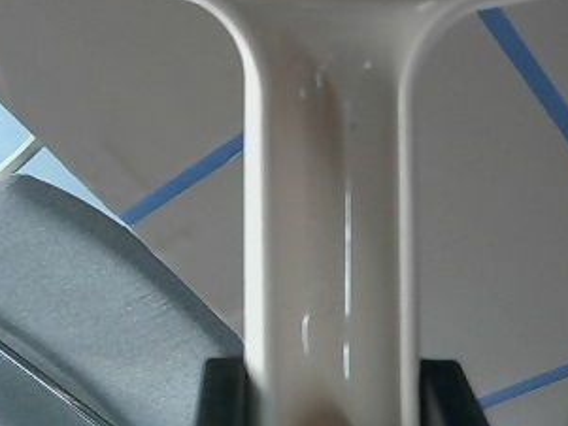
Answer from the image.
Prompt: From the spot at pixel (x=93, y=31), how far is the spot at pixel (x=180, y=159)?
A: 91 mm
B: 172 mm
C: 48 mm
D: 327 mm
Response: A: 91 mm

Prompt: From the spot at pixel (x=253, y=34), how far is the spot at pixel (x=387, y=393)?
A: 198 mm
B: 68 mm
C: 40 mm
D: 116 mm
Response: B: 68 mm

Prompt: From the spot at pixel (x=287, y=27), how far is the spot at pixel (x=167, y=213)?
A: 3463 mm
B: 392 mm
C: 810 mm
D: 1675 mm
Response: B: 392 mm

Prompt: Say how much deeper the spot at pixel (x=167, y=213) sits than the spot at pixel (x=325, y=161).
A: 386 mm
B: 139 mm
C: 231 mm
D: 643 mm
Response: A: 386 mm

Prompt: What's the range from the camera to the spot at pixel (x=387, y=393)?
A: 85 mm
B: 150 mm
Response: B: 150 mm

